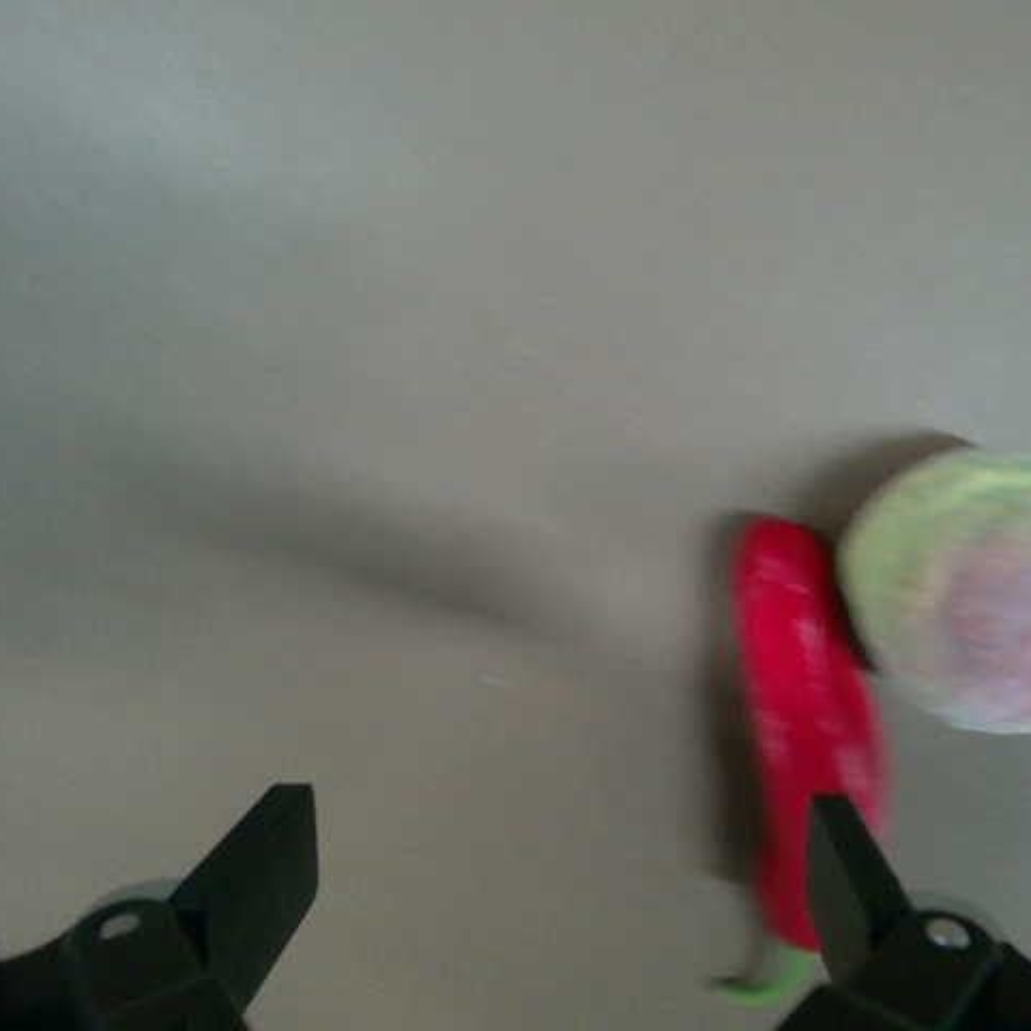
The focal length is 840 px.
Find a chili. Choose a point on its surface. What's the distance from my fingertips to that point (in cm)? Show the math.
Where the fingertips would meet: pixel (562, 839), depth ~ 16.4 cm
Chili: pixel (802, 731), depth ~ 24.8 cm
Ahead = object depth - fingertip depth = 24.8 - 16.4 = 8.4 cm
Right of the fingertips ~ 6.6 cm
Down from the fingertips ~ -0.1 cm
Total distance = sqrt(ahead**2 + right**2 + down**2) = sqrt(8.4**2 + 6.6**2 + (-0.1)**2) = 10.7 cm
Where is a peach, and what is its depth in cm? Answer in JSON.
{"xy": [993, 585], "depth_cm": 20.3}
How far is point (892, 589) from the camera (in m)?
0.223
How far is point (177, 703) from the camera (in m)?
0.263
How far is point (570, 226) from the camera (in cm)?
23.6
